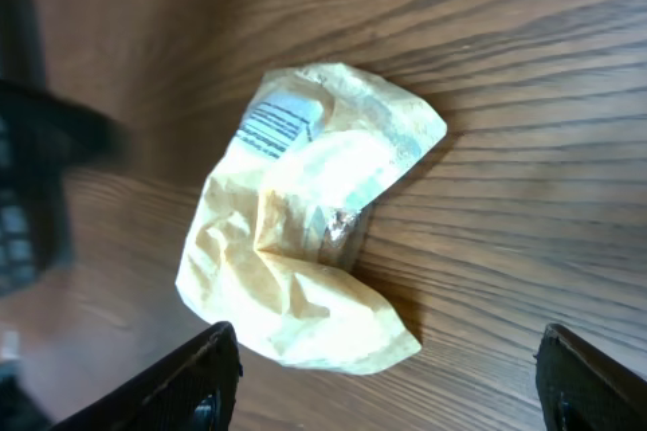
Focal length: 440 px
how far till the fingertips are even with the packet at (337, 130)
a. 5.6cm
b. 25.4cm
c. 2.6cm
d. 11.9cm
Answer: d
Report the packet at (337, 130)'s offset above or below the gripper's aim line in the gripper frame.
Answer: up by 1.2cm
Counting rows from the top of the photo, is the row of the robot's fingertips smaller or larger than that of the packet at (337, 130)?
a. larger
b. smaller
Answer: a
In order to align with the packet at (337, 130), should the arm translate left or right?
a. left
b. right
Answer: a
